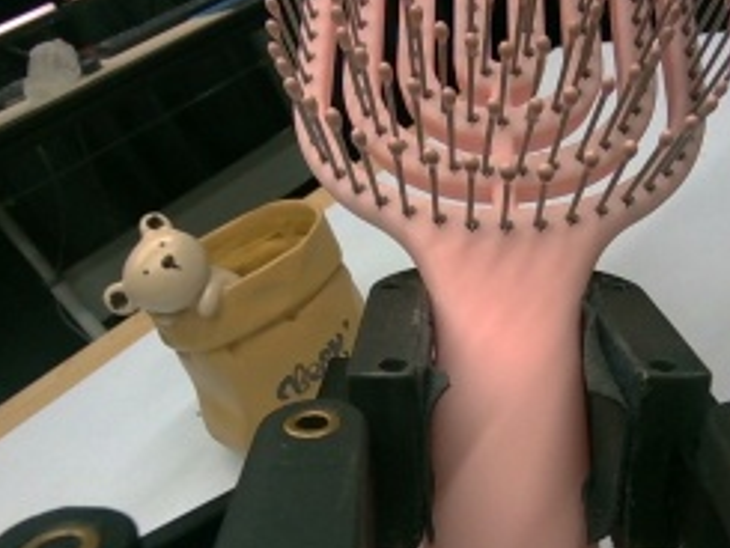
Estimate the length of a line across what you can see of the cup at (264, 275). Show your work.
True span: about 7.2 cm
Opposite edges: (173, 350), (328, 224)
Apparent span = sqrt((328 - 173)^2 + (350 - 224)^2) = 200 px
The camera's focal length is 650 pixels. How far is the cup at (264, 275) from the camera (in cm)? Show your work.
Distance = focal length * true span / apparent span = 650 * 7.2 / 200 = 23.4 cm
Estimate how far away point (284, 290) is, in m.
0.232
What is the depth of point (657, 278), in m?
0.275
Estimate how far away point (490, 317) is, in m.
0.098
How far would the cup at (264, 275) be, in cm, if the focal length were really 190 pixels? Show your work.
Distance = focal length * true span / apparent span = 190 * 7.2 / 200 = 6.8 cm
